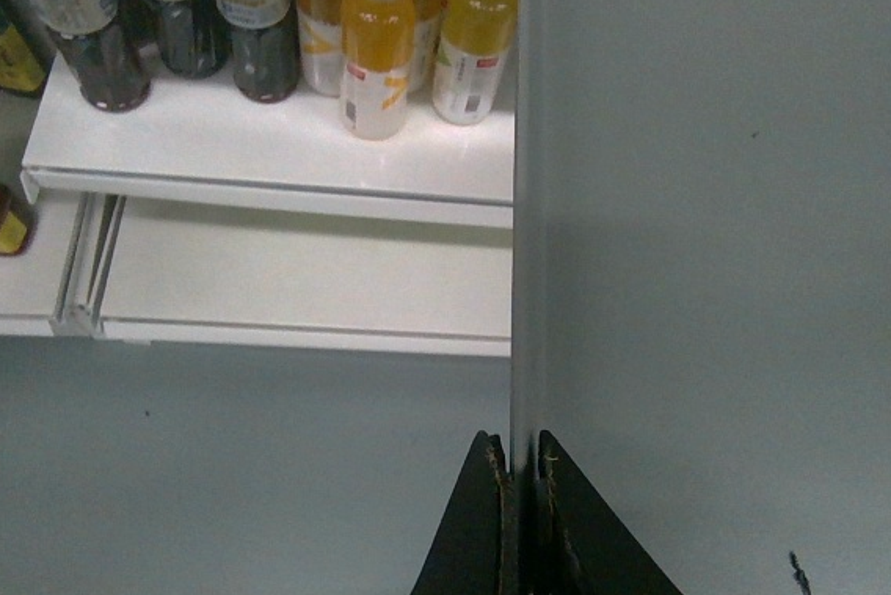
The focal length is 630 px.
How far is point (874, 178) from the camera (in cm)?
13.2
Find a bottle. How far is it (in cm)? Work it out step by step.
Position in the image: (378, 8)
Edges: (344, 52), (412, 53)
Span in pixels = sqrt((412 - 344)^2 + (53 - 52)^2) = 68 px
Real span ≈ 5.9 cm
Distance = focal length * real span / span in pixels = 630 * 5.9 / 68 = 54.7 cm
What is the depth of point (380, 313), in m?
0.84
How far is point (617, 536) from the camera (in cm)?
7.4
